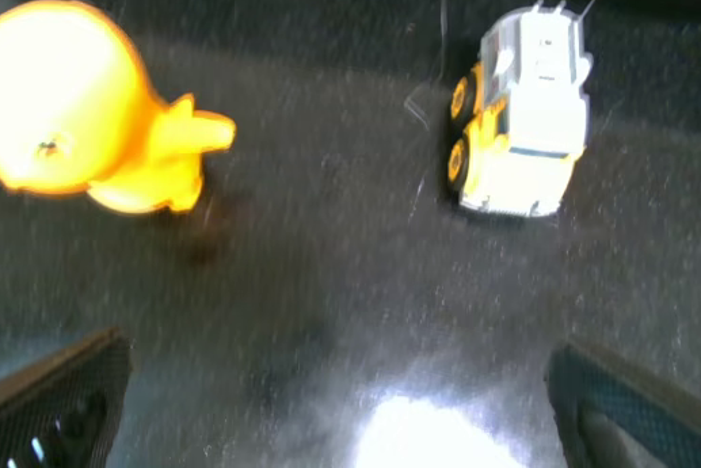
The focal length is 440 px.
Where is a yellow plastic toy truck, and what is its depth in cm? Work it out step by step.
Location: (518, 101)
Opposite edges: (511, 214), (526, 8)
Span in the image = sqrt((526 - 511)^2 + (214 - 8)^2) = 207 px
Real span: about 11.3 cm
Depth = focal length * real span / span in the image = 440 * 11.3 / 207 = 24.0 cm
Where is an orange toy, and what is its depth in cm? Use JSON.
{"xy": [75, 129], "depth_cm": 15.6}
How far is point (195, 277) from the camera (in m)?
0.268
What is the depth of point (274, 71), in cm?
30.9
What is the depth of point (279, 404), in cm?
24.9
